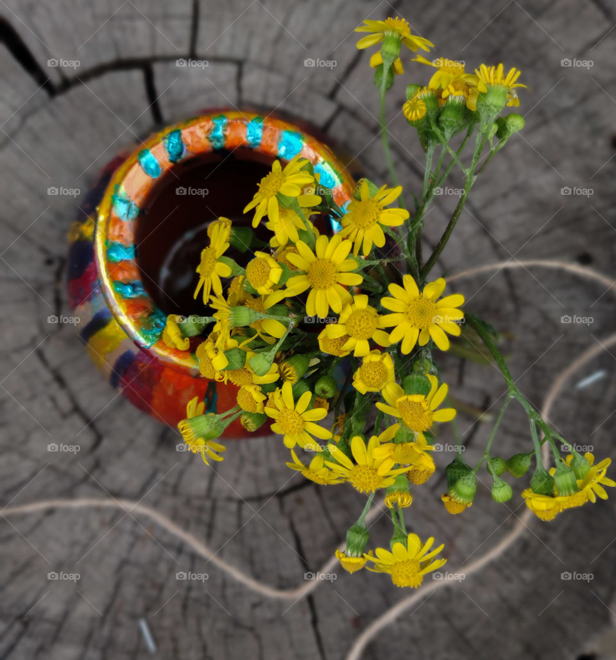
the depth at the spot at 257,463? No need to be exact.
0.36 m.

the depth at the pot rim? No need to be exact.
0.26 m.

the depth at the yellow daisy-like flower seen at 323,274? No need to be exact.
0.21 m.

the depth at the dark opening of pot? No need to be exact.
0.31 m.

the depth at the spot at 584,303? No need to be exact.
0.37 m.

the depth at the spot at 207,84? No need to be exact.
0.36 m.

